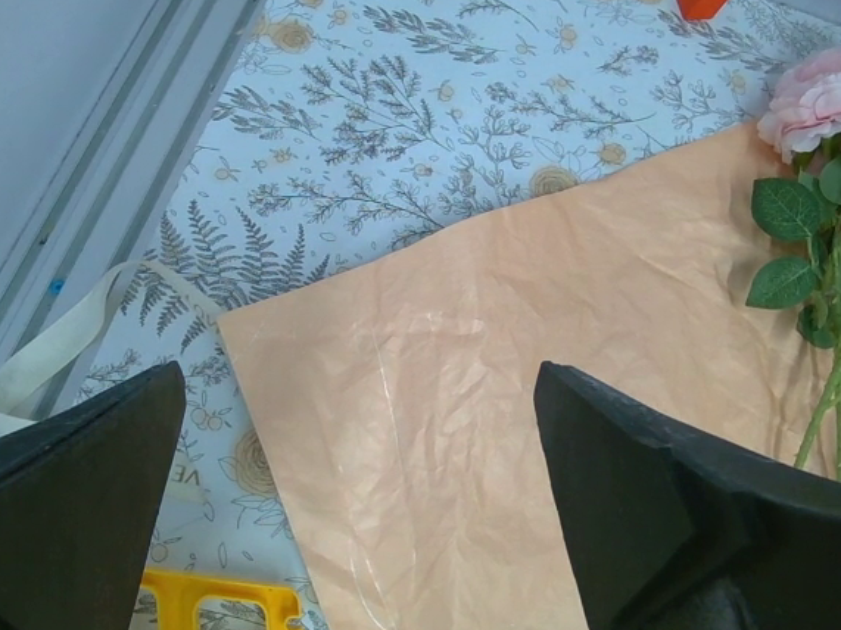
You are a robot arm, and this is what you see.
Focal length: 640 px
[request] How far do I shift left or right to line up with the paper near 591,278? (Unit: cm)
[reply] 15.0 cm right
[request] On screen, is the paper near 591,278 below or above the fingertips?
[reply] above
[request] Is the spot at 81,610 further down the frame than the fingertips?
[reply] yes
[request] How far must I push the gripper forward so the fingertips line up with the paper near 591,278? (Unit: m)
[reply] approximately 0.198 m
